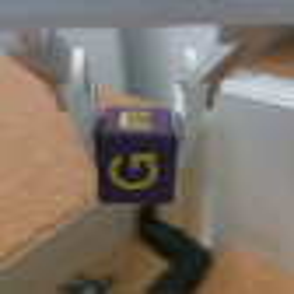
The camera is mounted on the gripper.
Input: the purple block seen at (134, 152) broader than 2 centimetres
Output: yes
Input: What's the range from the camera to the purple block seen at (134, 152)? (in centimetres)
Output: 17.4 centimetres
